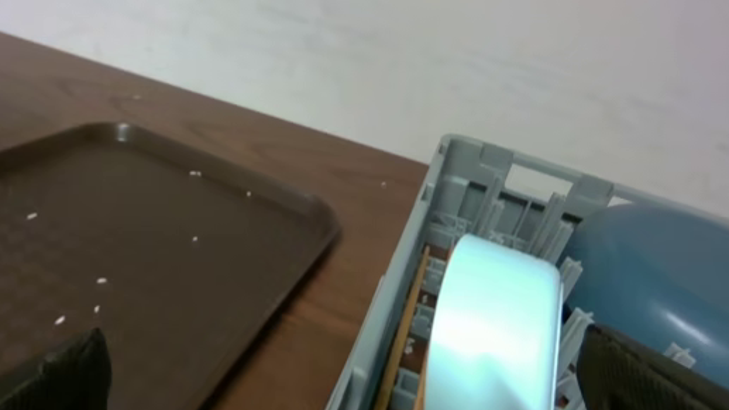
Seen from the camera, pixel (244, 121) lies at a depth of 60.9 cm.
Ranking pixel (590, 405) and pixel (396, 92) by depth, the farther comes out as pixel (396, 92).
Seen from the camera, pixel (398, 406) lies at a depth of 27.6 cm.
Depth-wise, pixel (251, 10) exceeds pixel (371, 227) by 12.8 cm.
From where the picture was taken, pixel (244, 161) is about 51.8 cm away.
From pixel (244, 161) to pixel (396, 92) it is 21.7 cm.
